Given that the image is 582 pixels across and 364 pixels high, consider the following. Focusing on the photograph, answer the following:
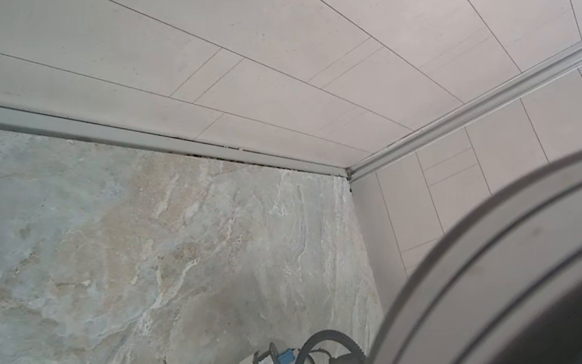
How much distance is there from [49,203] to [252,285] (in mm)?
300

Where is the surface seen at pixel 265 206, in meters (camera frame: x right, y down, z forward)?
(-0.041, 0.041, 0.762)

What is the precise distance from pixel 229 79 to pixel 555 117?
640mm

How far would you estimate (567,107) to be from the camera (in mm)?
725

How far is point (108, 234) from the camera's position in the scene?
55.6 cm

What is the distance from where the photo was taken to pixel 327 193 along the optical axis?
0.920 metres

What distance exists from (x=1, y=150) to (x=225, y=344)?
0.352 metres

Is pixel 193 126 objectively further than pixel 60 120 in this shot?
Yes

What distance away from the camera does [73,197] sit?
1.784 feet

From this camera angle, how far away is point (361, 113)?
31.20 inches

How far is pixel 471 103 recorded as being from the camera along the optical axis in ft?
2.759

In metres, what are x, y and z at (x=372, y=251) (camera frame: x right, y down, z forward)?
(0.211, 0.165, 1.017)

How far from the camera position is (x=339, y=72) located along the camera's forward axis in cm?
64.0

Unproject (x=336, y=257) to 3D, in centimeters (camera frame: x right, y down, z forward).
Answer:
(10.1, 14.7, 86.1)

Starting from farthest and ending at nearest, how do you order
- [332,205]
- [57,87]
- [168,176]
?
[332,205] > [168,176] > [57,87]

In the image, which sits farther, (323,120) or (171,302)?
(323,120)

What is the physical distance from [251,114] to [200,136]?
9.5cm

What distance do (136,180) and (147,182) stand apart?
0.053 ft

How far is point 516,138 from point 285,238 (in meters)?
0.518

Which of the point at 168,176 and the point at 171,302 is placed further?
the point at 168,176

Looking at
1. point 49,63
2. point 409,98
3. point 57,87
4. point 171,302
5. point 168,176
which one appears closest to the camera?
point 49,63

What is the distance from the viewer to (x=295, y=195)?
83.6 cm

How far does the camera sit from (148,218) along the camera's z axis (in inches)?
23.60
